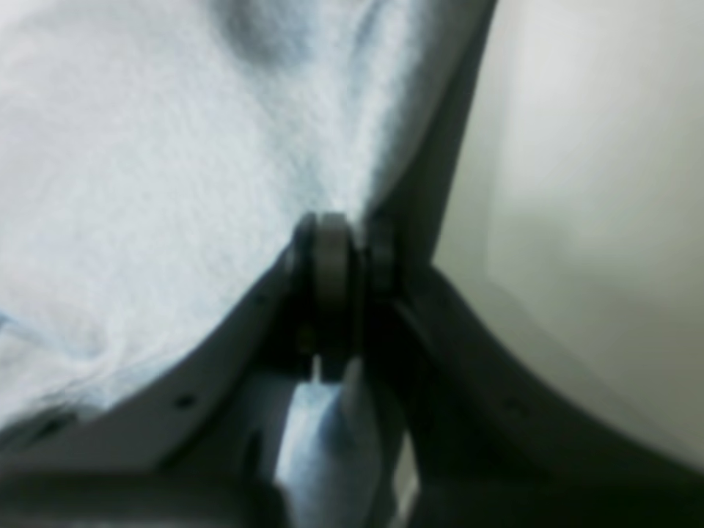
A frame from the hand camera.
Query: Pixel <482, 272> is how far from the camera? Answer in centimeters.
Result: It's 10.2 cm away.
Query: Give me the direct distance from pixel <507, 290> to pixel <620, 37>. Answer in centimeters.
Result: That's roughly 6.4 cm.
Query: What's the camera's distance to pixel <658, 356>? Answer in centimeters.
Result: The depth is 8.3 cm.
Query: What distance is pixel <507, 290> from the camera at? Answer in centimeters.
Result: Its depth is about 9.8 cm.
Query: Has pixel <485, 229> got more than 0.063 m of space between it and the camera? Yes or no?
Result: Yes
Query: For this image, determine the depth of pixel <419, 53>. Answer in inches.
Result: Approximately 4.2 in.
